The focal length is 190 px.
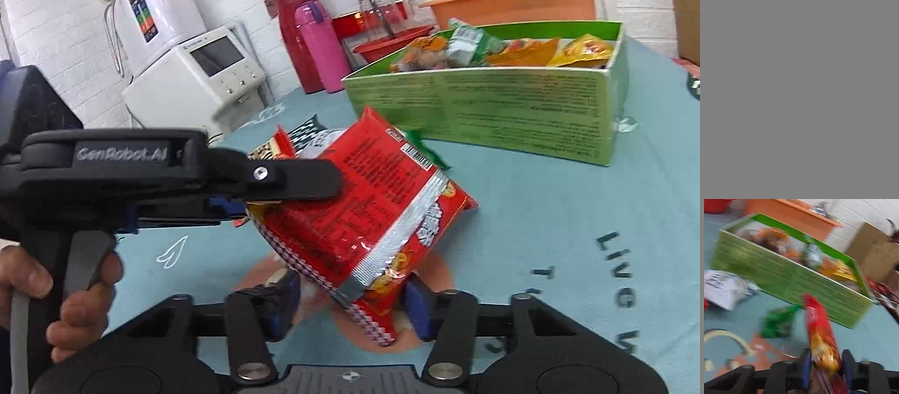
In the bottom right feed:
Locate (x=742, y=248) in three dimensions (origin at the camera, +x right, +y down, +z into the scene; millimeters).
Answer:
(-90, -72, 266)

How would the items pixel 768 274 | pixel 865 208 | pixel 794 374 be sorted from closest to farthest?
pixel 794 374, pixel 768 274, pixel 865 208

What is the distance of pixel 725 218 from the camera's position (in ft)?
1.662

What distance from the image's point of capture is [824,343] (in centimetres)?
13.8

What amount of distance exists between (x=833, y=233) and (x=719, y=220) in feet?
1.873

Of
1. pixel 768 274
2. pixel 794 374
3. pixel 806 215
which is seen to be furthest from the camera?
pixel 806 215

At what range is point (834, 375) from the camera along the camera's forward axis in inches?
4.85

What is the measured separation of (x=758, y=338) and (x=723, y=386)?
0.149m

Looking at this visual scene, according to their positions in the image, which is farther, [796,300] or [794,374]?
[796,300]

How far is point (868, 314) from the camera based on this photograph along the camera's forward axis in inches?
16.45

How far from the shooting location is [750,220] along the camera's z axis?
15.06 inches

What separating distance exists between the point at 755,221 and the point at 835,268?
0.799 feet

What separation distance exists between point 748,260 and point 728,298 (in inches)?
3.52

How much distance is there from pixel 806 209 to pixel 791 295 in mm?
292

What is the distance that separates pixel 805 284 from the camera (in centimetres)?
29.1

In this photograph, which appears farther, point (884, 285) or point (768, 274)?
point (884, 285)

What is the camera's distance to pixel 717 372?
0.535 feet

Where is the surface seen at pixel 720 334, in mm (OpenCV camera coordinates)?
(-96, 42, 202)

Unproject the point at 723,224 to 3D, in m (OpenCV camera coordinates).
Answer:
(-0.219, -0.197, 0.457)

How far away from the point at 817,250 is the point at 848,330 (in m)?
0.152

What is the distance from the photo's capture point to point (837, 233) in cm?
88.6

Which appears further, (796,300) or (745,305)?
(796,300)

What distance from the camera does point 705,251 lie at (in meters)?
0.320
